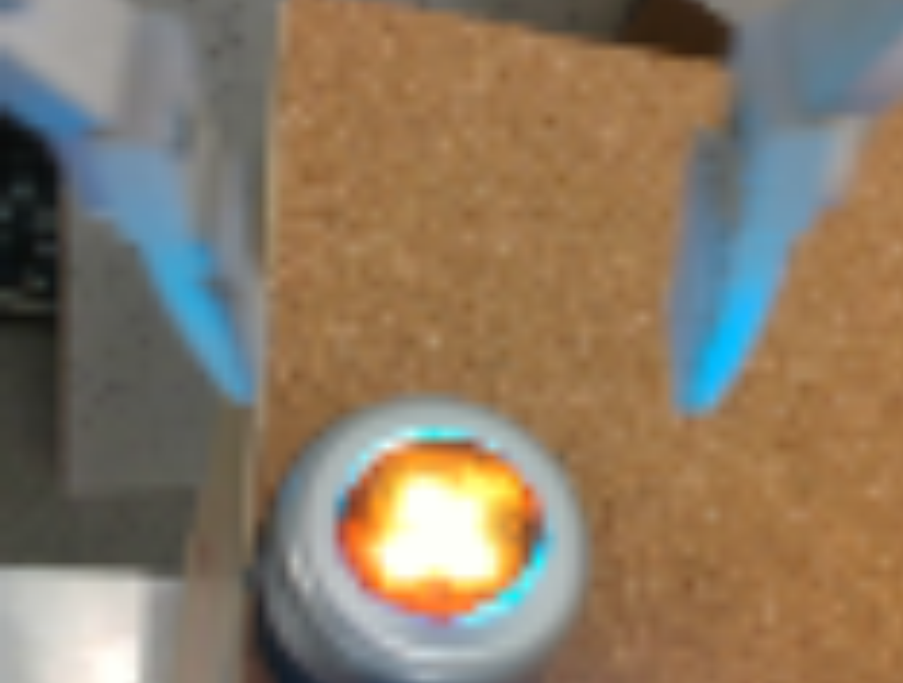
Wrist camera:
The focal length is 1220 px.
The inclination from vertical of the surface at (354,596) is 69 deg.
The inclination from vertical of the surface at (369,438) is 76 deg.
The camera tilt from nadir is 38 deg.
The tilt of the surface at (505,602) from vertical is 66 deg.
